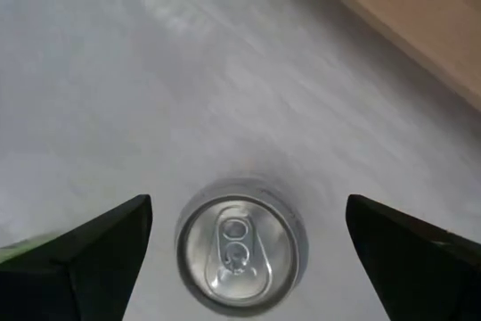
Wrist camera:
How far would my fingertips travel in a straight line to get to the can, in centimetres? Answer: 2.8 centimetres
